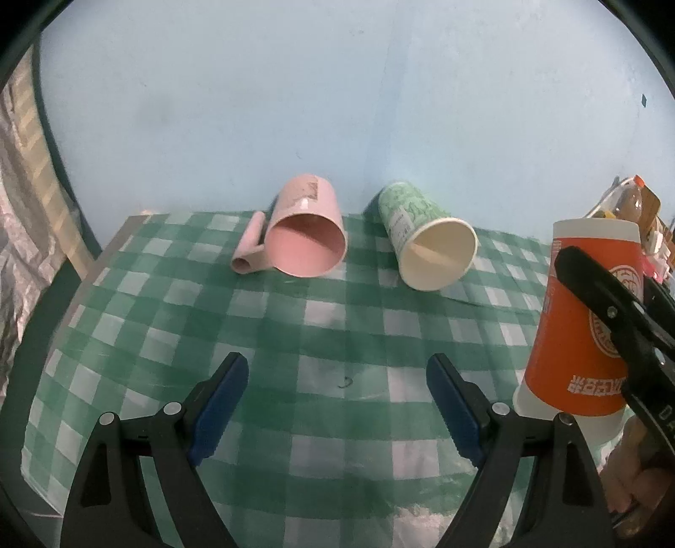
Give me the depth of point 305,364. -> 186 mm.
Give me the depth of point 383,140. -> 268 mm.
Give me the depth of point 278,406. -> 161 mm.
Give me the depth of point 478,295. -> 266 mm.
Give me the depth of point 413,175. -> 304 mm.
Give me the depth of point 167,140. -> 233 mm.
